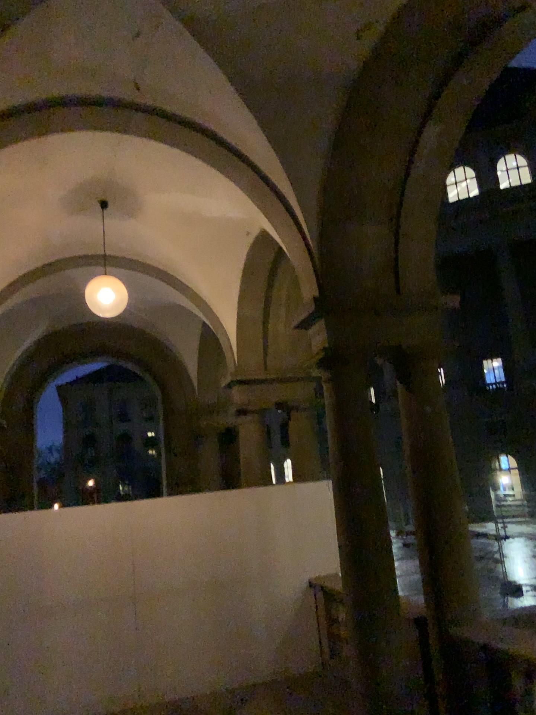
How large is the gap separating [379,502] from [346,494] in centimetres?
32

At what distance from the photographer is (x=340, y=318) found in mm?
4660

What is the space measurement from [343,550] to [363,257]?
229 centimetres

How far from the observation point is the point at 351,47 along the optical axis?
3844 mm

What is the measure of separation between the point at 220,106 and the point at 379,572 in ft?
11.8

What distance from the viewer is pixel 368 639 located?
13.9 ft

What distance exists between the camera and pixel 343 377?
181 inches

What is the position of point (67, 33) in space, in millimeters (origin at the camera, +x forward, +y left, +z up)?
(3803, 1278, 2022)

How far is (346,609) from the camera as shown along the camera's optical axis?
4.33 meters

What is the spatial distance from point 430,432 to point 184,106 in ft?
10.5

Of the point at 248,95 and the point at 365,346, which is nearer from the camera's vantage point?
the point at 248,95

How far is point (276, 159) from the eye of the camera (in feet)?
15.1

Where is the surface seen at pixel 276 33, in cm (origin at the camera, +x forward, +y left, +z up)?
(382, -6, 203)

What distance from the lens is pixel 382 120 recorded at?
4363 millimetres

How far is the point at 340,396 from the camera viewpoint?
179 inches

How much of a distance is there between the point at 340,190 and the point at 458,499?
2587 millimetres

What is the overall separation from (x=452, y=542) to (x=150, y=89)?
13.4 ft

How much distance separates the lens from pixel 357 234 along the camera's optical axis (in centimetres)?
484

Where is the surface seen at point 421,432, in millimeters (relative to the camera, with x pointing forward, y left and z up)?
(4773, -1242, -667)
